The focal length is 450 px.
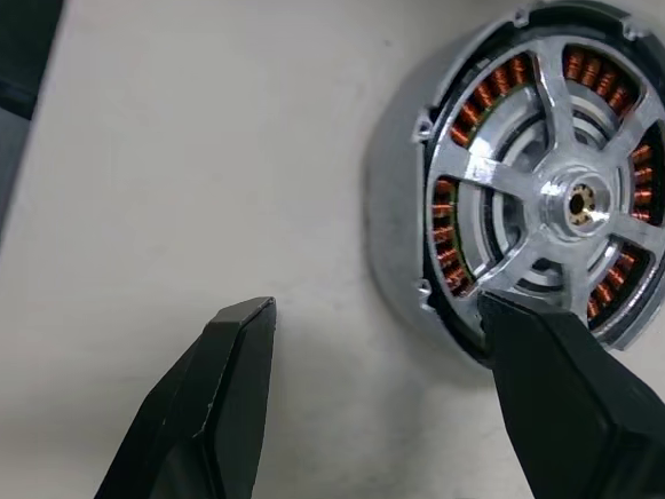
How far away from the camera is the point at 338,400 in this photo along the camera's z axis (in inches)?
4.88

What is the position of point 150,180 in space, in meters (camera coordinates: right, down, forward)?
(-0.042, -0.016, 0.102)

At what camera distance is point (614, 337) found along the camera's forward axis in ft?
0.440

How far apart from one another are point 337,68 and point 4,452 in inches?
4.71

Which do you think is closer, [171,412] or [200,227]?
[171,412]

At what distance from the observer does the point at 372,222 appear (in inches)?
4.81

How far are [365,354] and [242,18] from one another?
9.2cm

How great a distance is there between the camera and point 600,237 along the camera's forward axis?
0.121m

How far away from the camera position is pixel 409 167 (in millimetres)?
106

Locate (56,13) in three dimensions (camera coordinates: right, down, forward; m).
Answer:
(-0.056, -0.048, 0.090)

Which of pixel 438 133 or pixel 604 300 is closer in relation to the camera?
pixel 438 133

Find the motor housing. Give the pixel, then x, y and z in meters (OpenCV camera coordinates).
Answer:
(544,196), at (0.053, -0.013, 0.113)

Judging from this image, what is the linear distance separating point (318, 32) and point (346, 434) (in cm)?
10.8

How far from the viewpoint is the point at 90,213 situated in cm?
9.8

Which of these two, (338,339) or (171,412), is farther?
(338,339)

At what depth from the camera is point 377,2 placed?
119mm

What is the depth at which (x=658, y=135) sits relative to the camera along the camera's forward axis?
126 millimetres

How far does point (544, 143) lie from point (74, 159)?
0.113 metres
